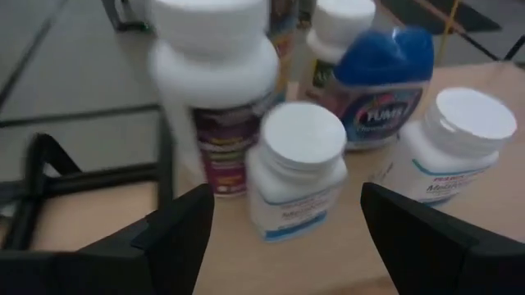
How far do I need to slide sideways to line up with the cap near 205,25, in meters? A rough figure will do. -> 0.03 m left
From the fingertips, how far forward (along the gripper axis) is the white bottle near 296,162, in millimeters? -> 10 mm
